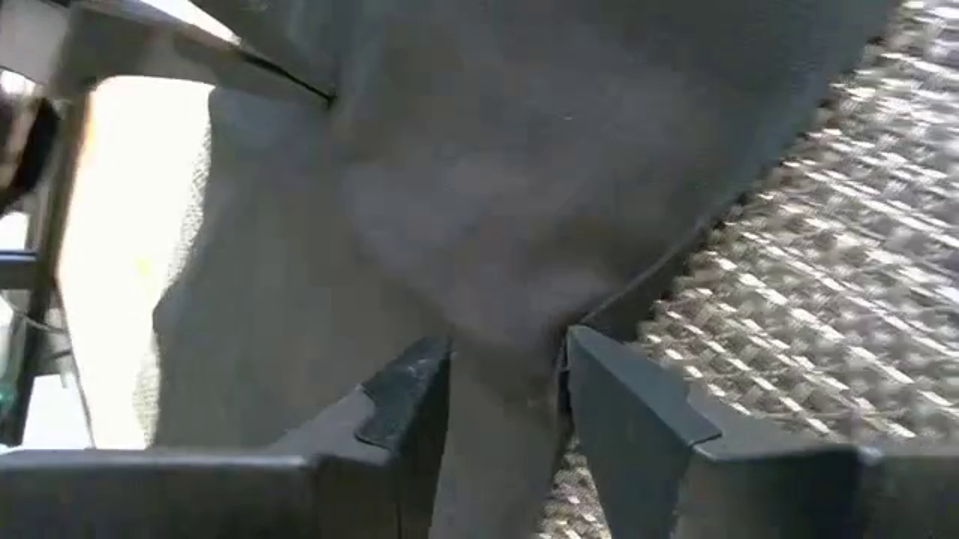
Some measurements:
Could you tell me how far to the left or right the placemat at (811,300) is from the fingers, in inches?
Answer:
right by 2.0 in
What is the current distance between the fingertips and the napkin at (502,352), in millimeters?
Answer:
approximately 22 mm
